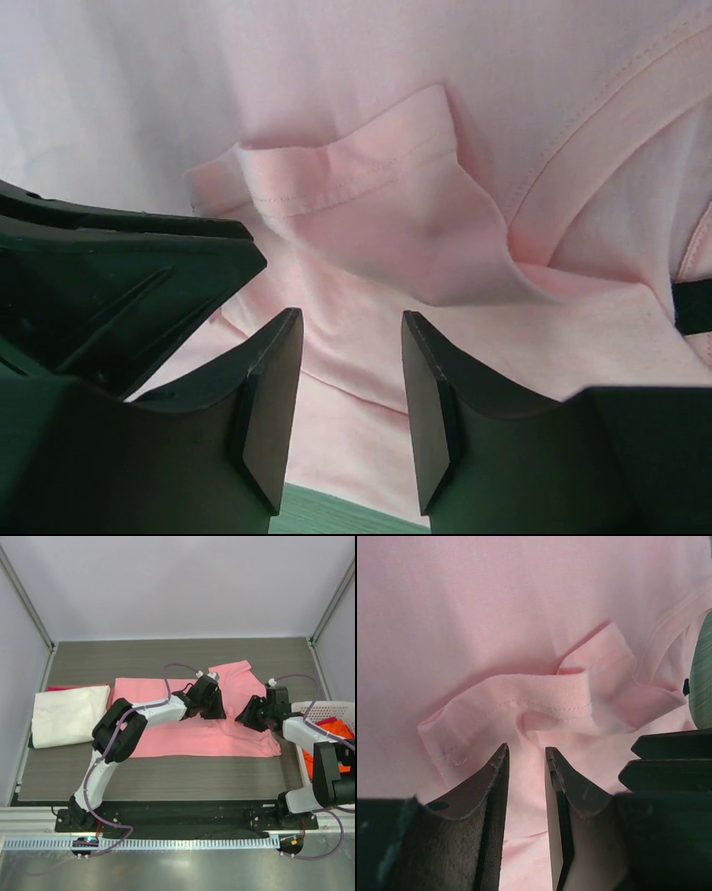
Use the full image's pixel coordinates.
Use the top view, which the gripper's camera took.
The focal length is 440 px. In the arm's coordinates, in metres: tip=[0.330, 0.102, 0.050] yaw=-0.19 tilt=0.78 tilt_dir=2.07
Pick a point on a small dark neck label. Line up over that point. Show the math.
Small dark neck label: pixel (693, 304)
Where the gripper would land: (391, 292)
Gap right in the picture ≈ 0.096 m
Gap up in the picture ≈ 0.015 m, after correcting for the viewing angle (in raw pixels, the point is below the landing spot)
Picture right, in the arm's axes = (cos(yaw), sin(yaw)) = (cos(-0.19), sin(-0.19)) = (0.982, -0.189)
Picture up, in the arm's axes = (-sin(yaw), cos(yaw)) = (0.189, 0.982)
Move = gap right * picture right + gap up * picture up = 0.096 * (0.982, -0.189) + 0.015 * (0.189, 0.982) = (0.097, -0.003) m
Goal = tip + move = (0.330, 0.102) + (0.097, -0.003) = (0.427, 0.099) m
Distance to move = sqrt(0.097^2 + (-0.003)^2) = 0.097 m
Lined up to begin with (within 0.02 m)? 0.097 >= 0.02, so no
